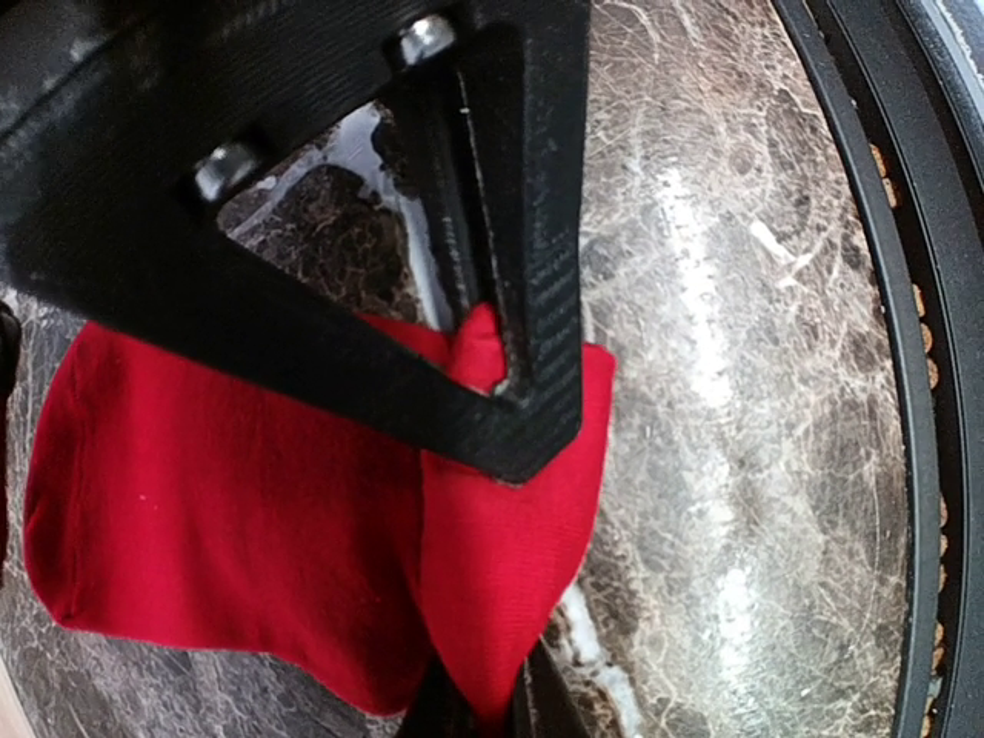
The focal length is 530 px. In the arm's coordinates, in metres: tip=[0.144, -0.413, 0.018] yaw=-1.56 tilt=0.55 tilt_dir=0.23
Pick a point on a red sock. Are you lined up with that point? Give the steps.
Red sock: at (231, 508)
Going straight down, the gripper lands at: (495, 630)
Offset right in the picture ≈ -0.058 m
Offset up in the picture ≈ 0.024 m
Picture right, in the arm's axes = (cos(yaw), sin(yaw)) = (cos(-1.56), sin(-1.56)) = (0.011, -1.000)
Picture up, in the arm's axes = (-sin(yaw), cos(yaw)) = (1.000, 0.011)
Move = offset right × picture right + offset up × picture up = -0.058 × (0.011, -1.000) + 0.024 × (1.000, 0.011) = (0.023, 0.058) m
Target = tip + move = (0.144, -0.413) + (0.023, 0.058) = (0.167, -0.355) m
Length of the move = √(0.023² + 0.058²) = 0.062 m
Lined up (within 0.02 m)? 0.062 ≥ 0.02, so no
